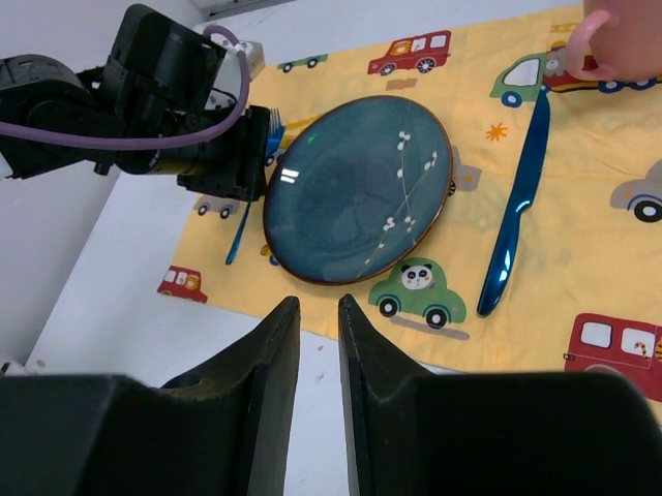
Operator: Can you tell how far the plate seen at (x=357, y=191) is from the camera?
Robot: It's about 16.8 inches away.
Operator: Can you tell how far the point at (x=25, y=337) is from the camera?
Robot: It's about 26.7 inches away.
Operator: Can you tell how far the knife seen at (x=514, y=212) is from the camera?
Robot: It's about 13.4 inches away.
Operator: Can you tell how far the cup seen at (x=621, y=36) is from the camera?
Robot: It's about 11.3 inches away.
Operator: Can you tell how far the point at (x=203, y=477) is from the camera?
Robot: It's about 2.2 inches away.
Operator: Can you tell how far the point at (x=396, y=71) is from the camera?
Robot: It's about 18.6 inches away.
